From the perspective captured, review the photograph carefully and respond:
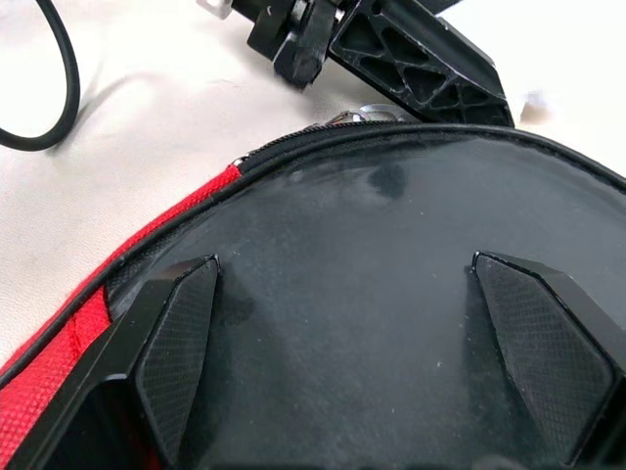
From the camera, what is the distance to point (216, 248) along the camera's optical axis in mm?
106

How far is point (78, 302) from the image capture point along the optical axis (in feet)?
0.300

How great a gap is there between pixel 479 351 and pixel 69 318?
0.100 meters

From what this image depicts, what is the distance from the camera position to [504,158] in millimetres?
130

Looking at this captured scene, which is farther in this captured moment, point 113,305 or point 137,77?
point 137,77

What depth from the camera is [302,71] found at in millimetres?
131

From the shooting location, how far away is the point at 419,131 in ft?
0.418

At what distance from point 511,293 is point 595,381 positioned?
28 millimetres

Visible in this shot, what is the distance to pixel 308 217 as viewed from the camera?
4.45 inches

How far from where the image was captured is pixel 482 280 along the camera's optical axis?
0.336ft

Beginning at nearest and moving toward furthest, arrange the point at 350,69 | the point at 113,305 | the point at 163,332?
the point at 163,332 → the point at 113,305 → the point at 350,69

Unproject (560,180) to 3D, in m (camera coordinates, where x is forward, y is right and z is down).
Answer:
(0.131, 0.087, -0.019)

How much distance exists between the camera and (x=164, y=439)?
6.5 centimetres

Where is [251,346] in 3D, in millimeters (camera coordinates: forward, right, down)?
(93, -14, 27)

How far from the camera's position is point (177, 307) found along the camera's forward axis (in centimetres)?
7.5

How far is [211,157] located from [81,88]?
73mm

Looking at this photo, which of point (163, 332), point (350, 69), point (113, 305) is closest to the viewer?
point (163, 332)

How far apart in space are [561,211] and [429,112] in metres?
0.056

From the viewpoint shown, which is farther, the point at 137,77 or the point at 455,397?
the point at 137,77

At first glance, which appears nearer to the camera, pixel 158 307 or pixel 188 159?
pixel 158 307

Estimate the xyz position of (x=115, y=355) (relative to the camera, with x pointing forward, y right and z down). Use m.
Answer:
(0.061, -0.031, 0.019)

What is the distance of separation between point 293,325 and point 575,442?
60mm

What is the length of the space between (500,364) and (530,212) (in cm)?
5.4
